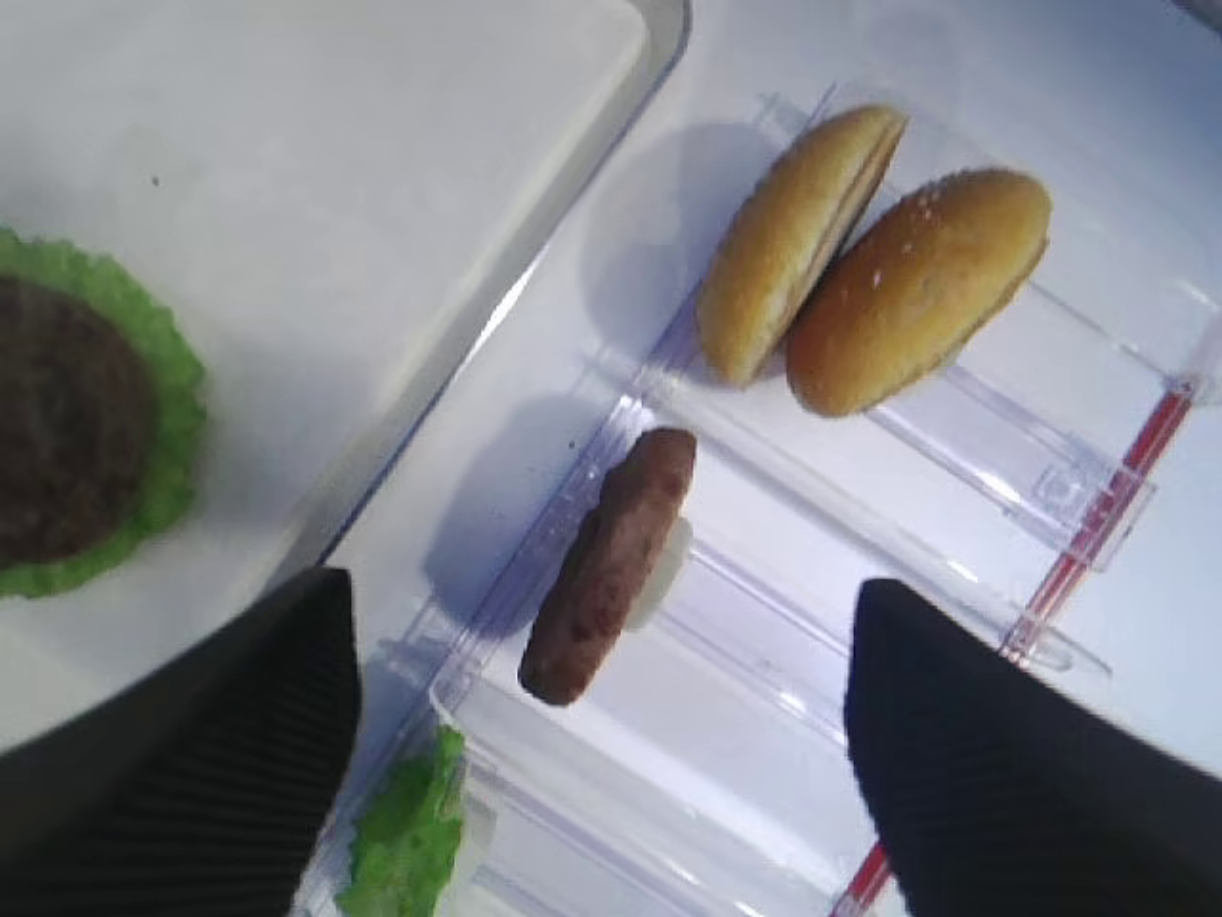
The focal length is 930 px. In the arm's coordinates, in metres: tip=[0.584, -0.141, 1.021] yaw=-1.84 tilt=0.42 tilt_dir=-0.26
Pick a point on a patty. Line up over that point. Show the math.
Patty: at (79, 402)
Spot straight below the gripper: (612, 544)
Offset right in the picture ≈ -0.160 m
Offset up in the picture ≈ 0.039 m
Picture right, in the arm's axes = (cos(yaw), sin(yaw)) = (cos(-1.84), sin(-1.84)) = (-0.266, -0.964)
Picture up, in the arm's axes = (-sin(yaw), cos(yaw)) = (0.964, -0.266)
Move = offset right × picture right + offset up × picture up = -0.160 × (-0.266, -0.964) + 0.039 × (0.964, -0.266) = (0.080, 0.144) m
New position = tip + move = (0.584, -0.141) + (0.080, 0.144) = (0.664, 0.003) m
Length of the move = √(0.080² + 0.144²) = 0.165 m
Lined up before the move (within 0.02 m)? 0.165 ≥ 0.02, so no
